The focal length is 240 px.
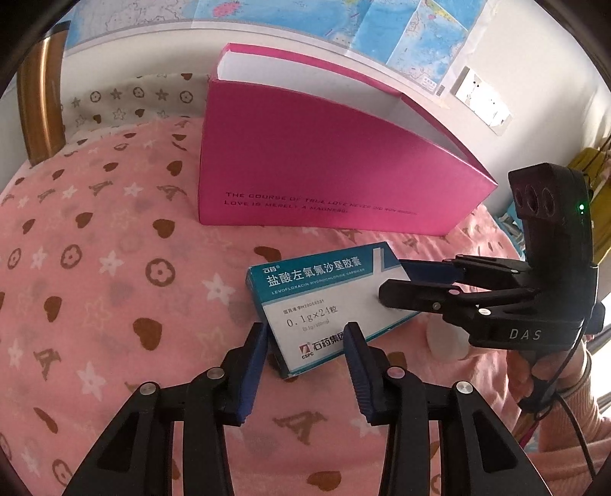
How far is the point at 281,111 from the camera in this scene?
0.326 feet

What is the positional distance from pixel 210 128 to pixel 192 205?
8.0 cm

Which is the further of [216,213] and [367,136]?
[216,213]

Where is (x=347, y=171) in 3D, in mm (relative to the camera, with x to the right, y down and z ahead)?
(27, -65, 146)

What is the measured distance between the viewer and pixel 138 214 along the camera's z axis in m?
0.14

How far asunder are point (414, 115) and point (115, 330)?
1.414 ft

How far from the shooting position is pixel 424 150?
13.7 centimetres

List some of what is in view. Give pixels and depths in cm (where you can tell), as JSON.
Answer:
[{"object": "wall", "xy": [523, 62]}, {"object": "small translucent white container", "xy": [446, 339], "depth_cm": 14.3}, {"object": "tall magenta open-top box", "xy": [325, 163], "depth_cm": 13.7}, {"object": "teal-and-white medicine box", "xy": [325, 289], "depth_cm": 13.7}, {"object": "pink sleeve", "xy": [578, 425]}]

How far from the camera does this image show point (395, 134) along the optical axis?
12.3 centimetres

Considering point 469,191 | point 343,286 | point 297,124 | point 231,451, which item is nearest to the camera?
point 231,451

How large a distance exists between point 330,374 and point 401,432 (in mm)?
81

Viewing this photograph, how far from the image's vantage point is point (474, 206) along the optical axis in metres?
0.22

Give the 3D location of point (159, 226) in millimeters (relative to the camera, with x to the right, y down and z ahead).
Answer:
(-105, -30, 143)

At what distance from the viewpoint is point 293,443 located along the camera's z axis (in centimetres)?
9.7

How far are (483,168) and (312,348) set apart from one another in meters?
0.28

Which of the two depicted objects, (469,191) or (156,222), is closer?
(156,222)

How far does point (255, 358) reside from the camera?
92 mm

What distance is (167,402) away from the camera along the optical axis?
0.201 feet
